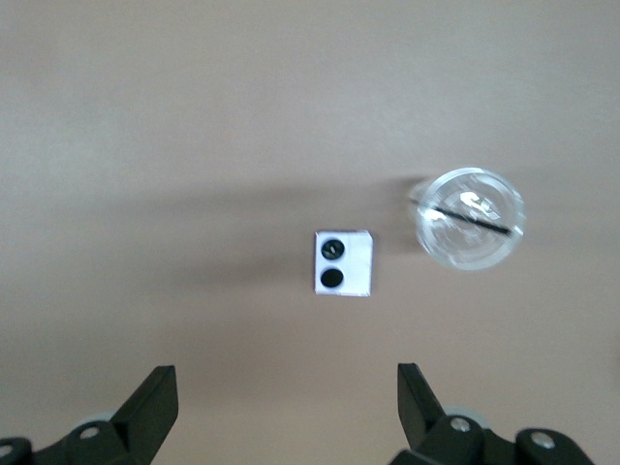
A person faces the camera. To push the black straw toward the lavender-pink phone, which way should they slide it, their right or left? right
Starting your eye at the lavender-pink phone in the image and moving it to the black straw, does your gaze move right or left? right
